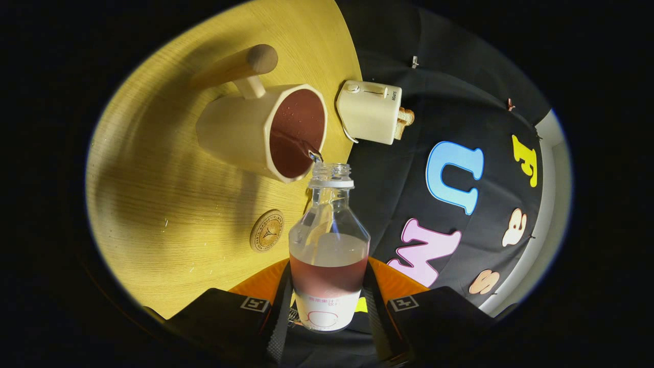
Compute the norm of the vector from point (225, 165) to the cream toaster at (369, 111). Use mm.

339 millimetres

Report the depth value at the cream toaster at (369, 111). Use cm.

35.2 centimetres

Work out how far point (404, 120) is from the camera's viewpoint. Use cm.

38.9 centimetres

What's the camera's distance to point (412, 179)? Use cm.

62.0 centimetres

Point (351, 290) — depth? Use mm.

102 millimetres

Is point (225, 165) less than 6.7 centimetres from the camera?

no

